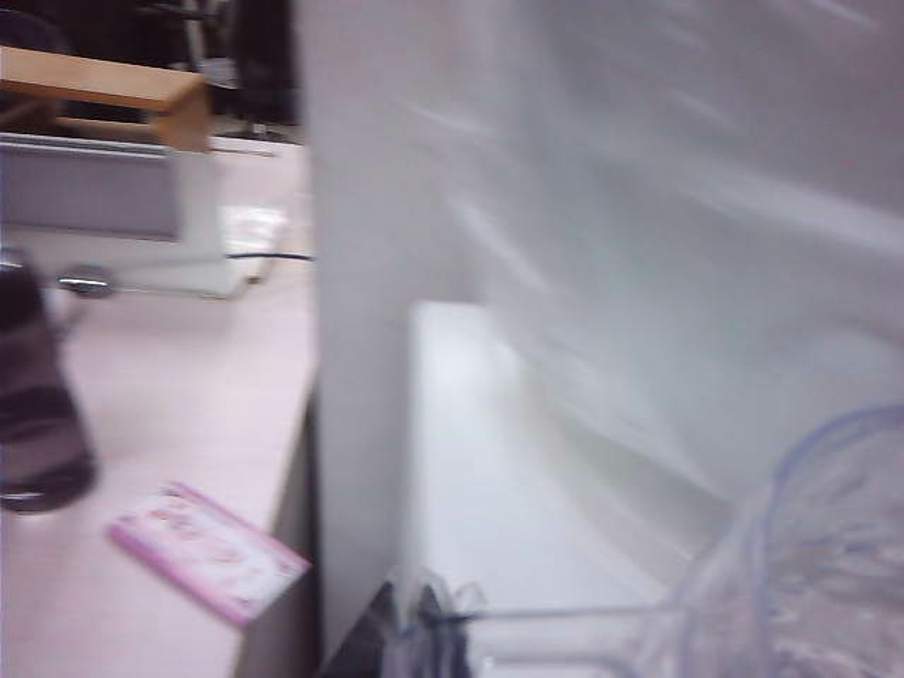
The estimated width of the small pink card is 63 millimetres.
